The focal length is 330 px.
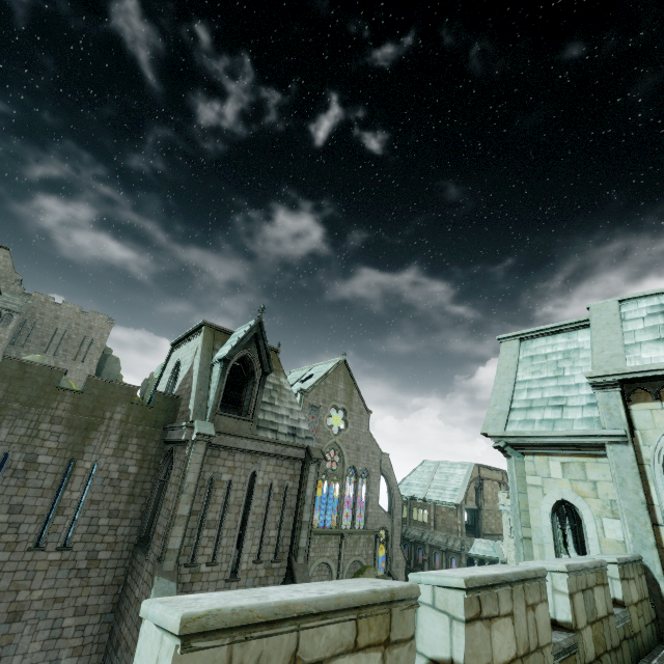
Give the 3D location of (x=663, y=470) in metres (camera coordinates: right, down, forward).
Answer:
(8.22, 3.44, 8.23)

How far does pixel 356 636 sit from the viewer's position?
2.34m

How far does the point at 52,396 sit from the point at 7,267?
153ft

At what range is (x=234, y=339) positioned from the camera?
18.5m

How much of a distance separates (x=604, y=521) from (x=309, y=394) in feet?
107

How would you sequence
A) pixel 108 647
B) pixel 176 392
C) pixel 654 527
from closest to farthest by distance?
pixel 654 527 → pixel 108 647 → pixel 176 392

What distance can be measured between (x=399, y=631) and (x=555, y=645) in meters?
3.13

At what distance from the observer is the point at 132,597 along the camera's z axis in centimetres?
1395

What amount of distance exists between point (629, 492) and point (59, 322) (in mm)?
57367

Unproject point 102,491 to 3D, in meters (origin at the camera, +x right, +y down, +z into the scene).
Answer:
(-10.84, 7.51, 15.66)

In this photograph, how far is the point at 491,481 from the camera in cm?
5288

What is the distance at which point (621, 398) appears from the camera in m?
8.96

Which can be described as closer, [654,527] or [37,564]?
[654,527]

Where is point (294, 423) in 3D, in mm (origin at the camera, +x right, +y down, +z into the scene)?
(-2251, 5458, 19734)

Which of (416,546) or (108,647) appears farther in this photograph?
(416,546)

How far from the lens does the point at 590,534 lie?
873 centimetres

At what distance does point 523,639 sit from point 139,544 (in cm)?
1753

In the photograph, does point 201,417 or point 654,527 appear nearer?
point 654,527

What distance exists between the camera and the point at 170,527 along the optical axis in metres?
13.9

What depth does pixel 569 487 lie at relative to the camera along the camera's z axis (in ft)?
31.0

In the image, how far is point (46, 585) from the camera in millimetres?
13680

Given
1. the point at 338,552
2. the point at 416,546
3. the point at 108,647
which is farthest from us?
the point at 416,546

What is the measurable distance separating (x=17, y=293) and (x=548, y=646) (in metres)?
58.4
